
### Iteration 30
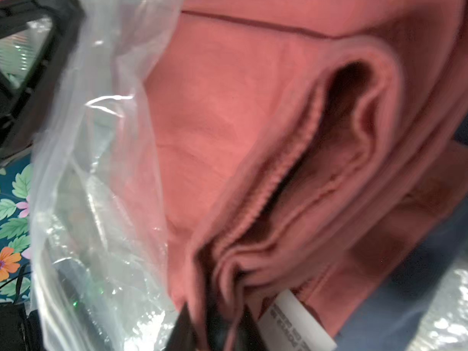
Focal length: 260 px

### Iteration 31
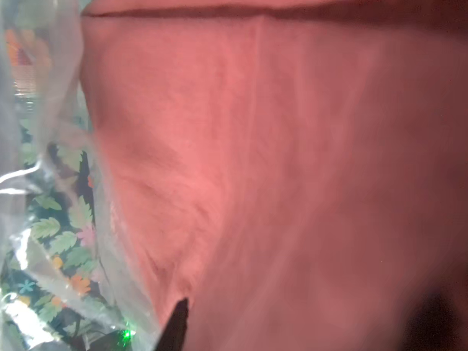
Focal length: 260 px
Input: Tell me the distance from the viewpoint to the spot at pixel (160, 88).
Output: 3 in
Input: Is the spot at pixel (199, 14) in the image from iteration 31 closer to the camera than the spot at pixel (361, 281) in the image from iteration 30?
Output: yes
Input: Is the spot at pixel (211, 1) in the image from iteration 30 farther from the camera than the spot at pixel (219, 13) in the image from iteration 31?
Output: yes
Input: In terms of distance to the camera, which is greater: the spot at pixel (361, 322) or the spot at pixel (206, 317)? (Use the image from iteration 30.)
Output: the spot at pixel (361, 322)
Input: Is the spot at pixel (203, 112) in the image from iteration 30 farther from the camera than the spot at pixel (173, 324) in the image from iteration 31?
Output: yes
